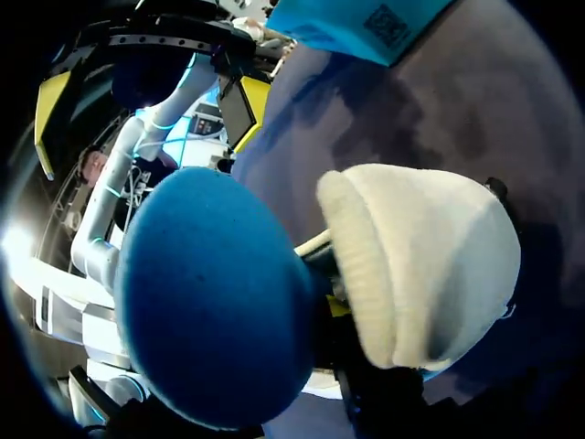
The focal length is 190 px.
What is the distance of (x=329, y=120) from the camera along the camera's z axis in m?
0.24

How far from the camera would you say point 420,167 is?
12.7 centimetres

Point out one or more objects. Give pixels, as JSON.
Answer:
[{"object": "white heel collar", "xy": [421, 265]}]

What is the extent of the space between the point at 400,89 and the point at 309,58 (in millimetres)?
350

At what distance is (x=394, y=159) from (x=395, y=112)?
0.172 feet

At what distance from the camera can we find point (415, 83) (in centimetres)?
12.6

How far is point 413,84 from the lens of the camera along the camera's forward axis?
5.02 inches

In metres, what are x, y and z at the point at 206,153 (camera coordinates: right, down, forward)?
(-2.002, -1.449, 3.329)

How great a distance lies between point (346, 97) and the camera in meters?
0.21

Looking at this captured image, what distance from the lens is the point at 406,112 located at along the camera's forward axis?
5.45 inches

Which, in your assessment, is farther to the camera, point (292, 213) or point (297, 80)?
point (297, 80)

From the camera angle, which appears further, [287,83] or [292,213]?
[287,83]

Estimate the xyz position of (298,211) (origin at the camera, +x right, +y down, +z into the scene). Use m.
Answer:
(-0.010, -0.019, 0.277)

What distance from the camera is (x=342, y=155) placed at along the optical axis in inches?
8.30

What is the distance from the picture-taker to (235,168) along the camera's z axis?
0.84 m

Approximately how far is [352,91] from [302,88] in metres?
0.19

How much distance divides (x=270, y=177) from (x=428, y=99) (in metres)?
0.34

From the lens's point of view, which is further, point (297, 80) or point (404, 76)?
point (297, 80)
